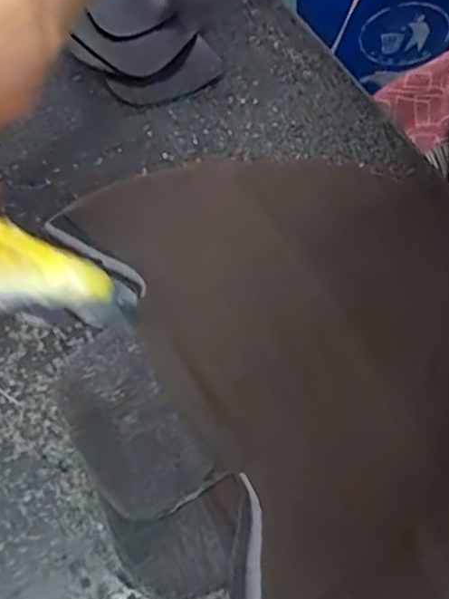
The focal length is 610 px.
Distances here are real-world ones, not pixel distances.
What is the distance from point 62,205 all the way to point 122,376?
0.303 ft

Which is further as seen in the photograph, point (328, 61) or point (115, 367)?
point (328, 61)

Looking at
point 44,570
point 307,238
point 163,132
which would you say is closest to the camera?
point 44,570

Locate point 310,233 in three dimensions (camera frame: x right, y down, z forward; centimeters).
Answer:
(4.0, -3.1, 27.6)

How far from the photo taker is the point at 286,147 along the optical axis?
0.972 ft

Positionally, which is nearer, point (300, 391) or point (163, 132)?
point (300, 391)

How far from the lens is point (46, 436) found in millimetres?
256

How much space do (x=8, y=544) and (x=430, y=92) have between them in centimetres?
38.8

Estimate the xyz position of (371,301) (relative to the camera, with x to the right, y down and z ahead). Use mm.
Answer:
(65, 0, 263)

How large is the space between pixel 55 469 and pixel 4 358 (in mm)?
54

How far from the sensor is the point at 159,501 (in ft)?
0.771

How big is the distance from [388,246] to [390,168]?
0.147 ft

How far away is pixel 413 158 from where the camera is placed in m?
0.288

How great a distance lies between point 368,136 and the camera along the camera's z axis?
0.966 feet

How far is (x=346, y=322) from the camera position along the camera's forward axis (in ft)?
0.861

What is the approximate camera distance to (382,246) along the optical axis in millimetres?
269

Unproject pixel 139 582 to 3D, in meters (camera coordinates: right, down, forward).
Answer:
(-0.030, 0.102, 0.230)

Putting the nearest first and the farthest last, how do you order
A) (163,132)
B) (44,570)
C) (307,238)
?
(44,570) < (307,238) < (163,132)

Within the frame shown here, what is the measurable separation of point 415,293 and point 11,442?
180 mm

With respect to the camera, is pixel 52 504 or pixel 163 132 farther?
pixel 163 132

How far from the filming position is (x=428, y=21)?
0.871 meters

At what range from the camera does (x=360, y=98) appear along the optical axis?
302 millimetres

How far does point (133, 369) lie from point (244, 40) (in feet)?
0.613
